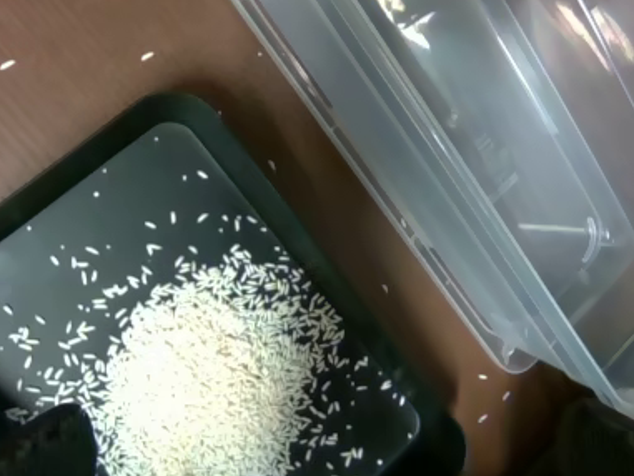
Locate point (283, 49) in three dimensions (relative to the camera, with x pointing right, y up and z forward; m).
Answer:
(-0.018, 0.105, 0.301)

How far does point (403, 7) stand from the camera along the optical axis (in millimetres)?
319

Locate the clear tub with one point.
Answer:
(568, 138)

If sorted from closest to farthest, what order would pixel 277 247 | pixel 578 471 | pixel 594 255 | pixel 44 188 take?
pixel 578 471, pixel 44 188, pixel 277 247, pixel 594 255

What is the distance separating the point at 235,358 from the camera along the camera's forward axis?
306 mm

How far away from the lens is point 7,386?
27.3 cm

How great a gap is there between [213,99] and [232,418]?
0.179 meters

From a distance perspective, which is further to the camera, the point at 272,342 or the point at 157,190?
the point at 272,342

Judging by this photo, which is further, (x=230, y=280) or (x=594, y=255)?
(x=594, y=255)

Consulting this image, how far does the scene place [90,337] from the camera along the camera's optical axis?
0.927ft

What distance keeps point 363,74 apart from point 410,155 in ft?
0.156

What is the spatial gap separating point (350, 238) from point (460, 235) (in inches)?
2.53

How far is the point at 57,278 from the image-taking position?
0.906 feet

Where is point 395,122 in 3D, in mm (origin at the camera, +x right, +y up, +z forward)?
(36, 53, 247)

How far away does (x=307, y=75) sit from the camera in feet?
1.000

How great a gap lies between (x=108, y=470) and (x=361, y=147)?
0.227 metres

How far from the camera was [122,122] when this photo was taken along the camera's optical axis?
27.2cm

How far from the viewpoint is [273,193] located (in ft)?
0.965
